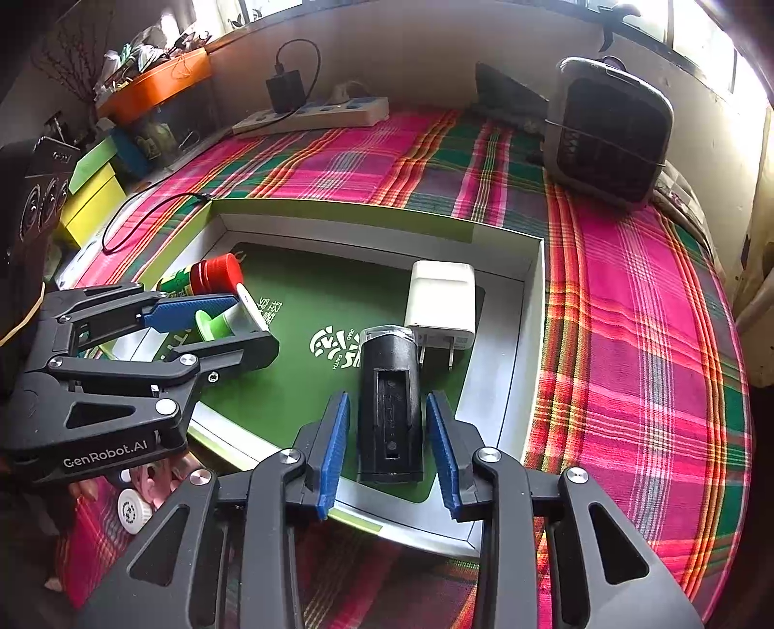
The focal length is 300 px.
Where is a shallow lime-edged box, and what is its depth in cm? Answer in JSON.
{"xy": [368, 213], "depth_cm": 16.4}
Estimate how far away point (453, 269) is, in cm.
14.4
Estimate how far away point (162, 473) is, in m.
0.10
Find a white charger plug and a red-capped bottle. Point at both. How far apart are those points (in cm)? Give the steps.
White charger plug: at (440, 300), depth ≈ 13.6 cm
Red-capped bottle: at (213, 276), depth ≈ 15.5 cm
Gap across the image ≈ 12.9 cm
Depth gap = 15.5 - 13.6 = 1.9 cm
Straight-line distance = √(gap across the image² + depth gap²) = √(12.9² + 1.9²) = 13.0 cm
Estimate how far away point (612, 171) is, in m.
0.17
